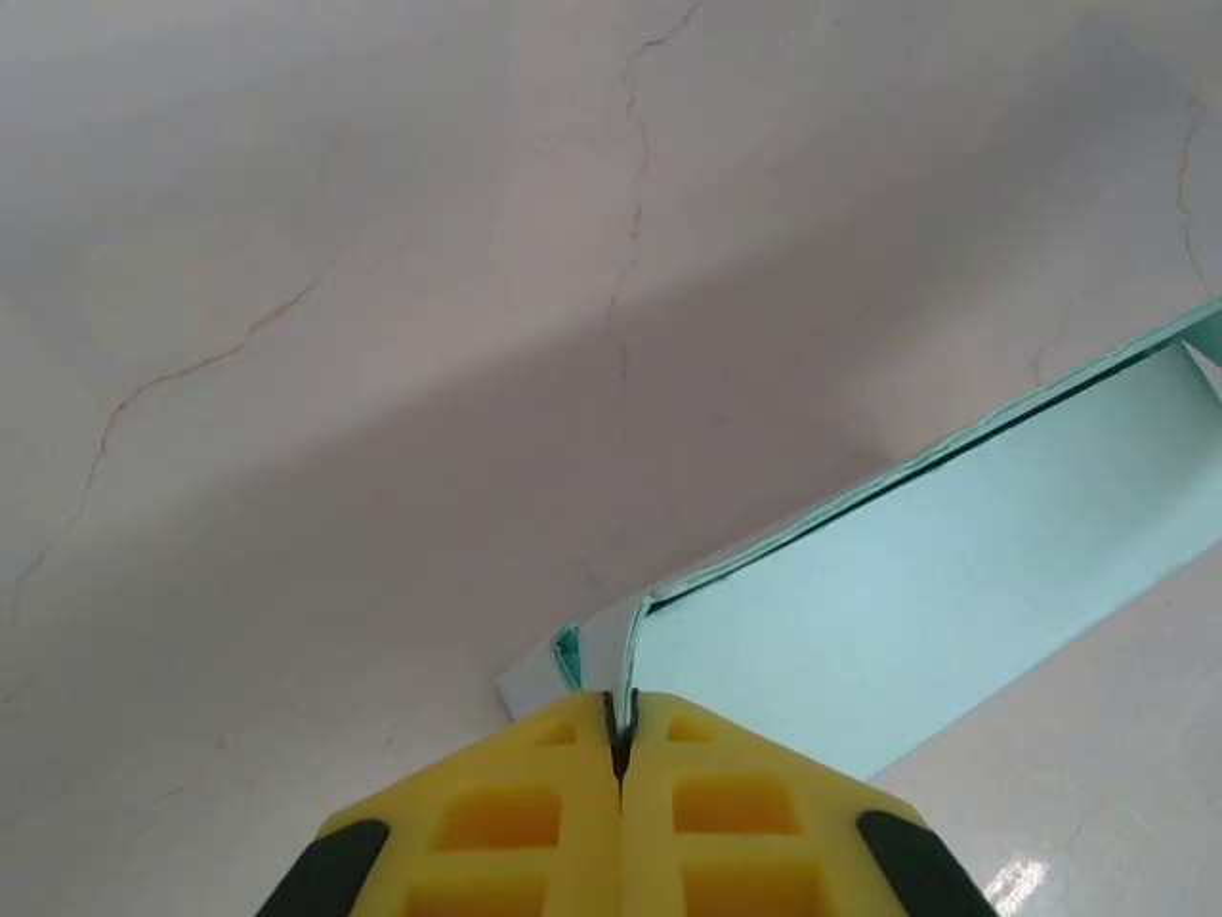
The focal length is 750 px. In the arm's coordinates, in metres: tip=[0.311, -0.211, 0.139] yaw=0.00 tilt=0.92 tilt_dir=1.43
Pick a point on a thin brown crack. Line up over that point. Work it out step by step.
Thin brown crack: at (655, 42)
Where the gripper would land: (542, 787)
Gap right in the image ≈ 0.039 m
Gap up in the image ≈ 0.300 m
Image right, in the arm's axes = (cos(yaw), sin(yaw)) = (cos(0.00), sin(0.00)) = (1.000, 0.000)
Image up, in the arm's axes = (-sin(yaw), cos(yaw)) = (0.000, 1.000)
Move = gap right × image right + gap up × image up = 0.039 × (1.000, 0.000) + 0.300 × (0.000, 1.000) = (0.039, 0.300) m
New position = tip + move = (0.311, -0.211) + (0.039, 0.300) = (0.350, 0.089) m
Length of the move = √(0.039² + 0.300²) = 0.303 m
Lined up before the move (within 0.02 m)? 0.303 ≥ 0.02, so no
